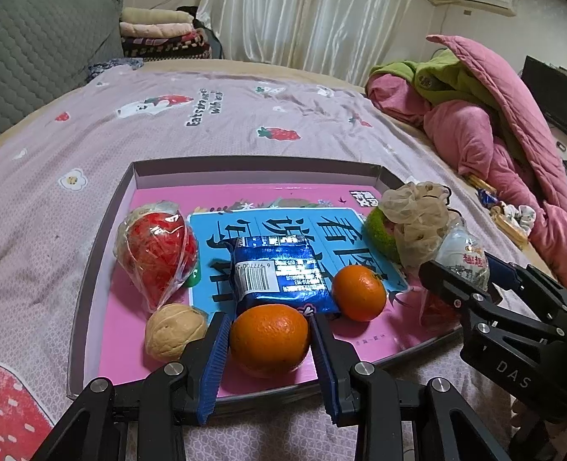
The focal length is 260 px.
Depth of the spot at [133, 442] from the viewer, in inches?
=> It's about 3.1 inches away.
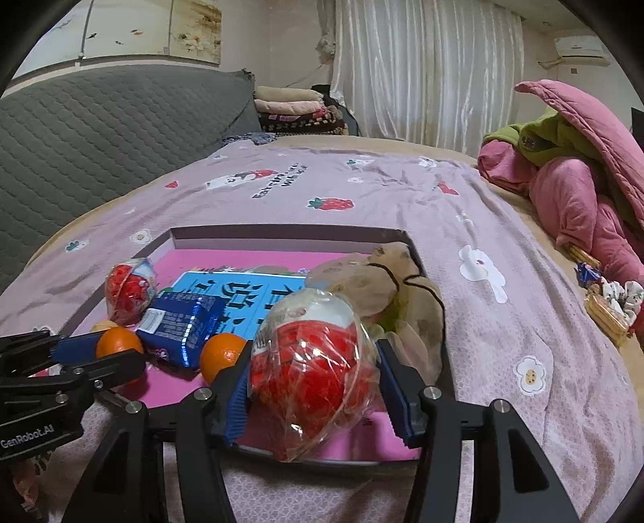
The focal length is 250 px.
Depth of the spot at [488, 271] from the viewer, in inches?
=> It's about 9.4 inches away.
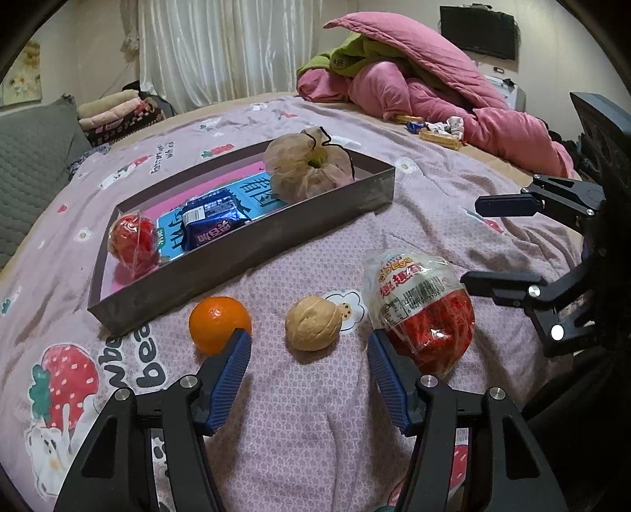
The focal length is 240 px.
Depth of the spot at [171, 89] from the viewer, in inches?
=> It's about 65.1 inches away.
